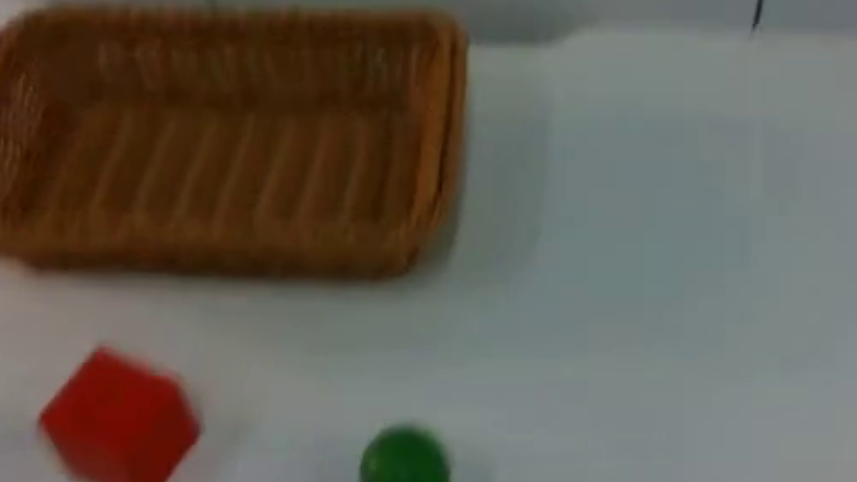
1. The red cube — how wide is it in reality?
7 cm, roughly.
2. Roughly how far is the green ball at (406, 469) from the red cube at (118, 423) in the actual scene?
It's about 14 cm.
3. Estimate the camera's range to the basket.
Somewhere near 55 cm.
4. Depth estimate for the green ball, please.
Roughly 49 cm from the viewpoint.
